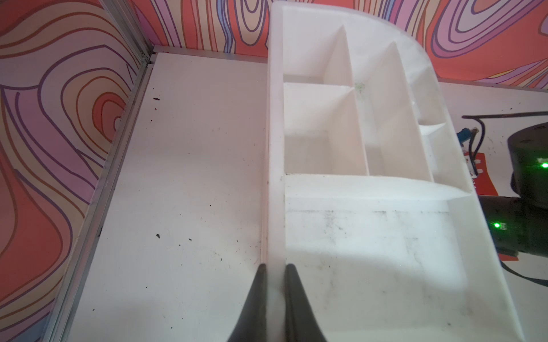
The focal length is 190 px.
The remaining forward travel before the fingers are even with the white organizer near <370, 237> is 5.2 centimetres.
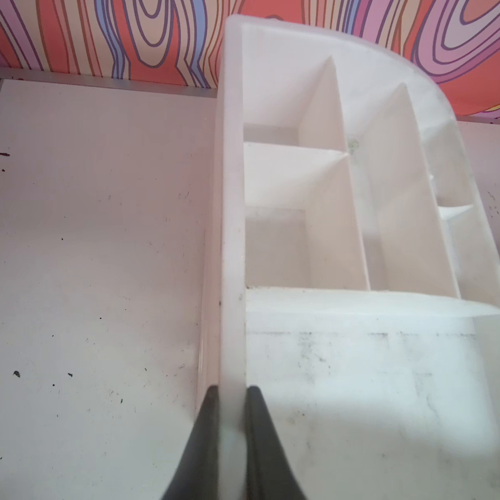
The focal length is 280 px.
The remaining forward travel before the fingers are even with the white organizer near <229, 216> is 3.6 centimetres.
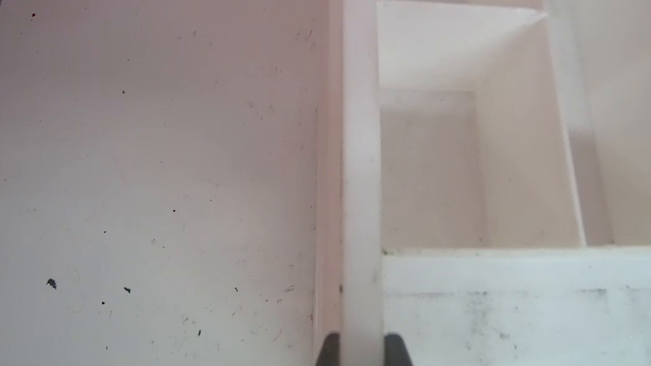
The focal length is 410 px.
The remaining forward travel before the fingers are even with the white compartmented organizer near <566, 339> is 3.3 centimetres.
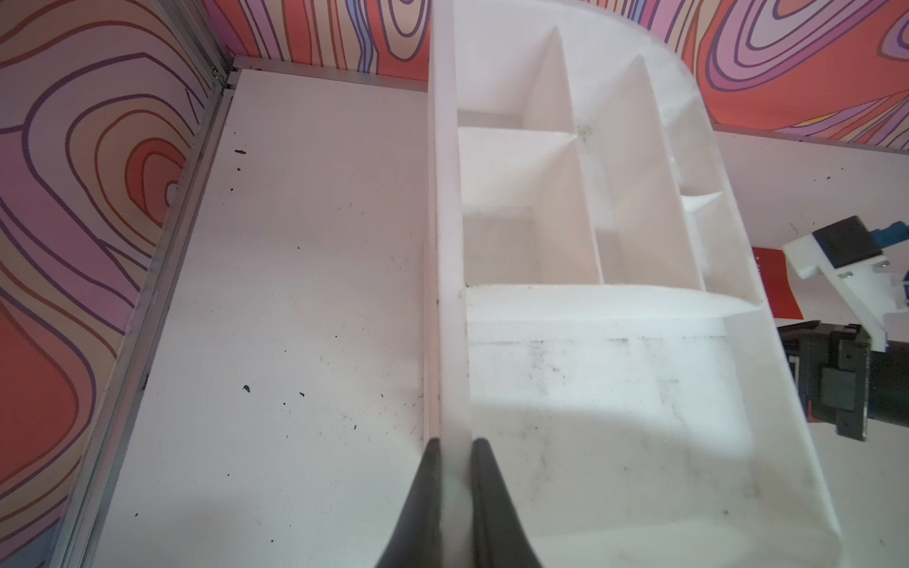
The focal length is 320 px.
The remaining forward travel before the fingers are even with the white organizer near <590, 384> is 5.7 centimetres.
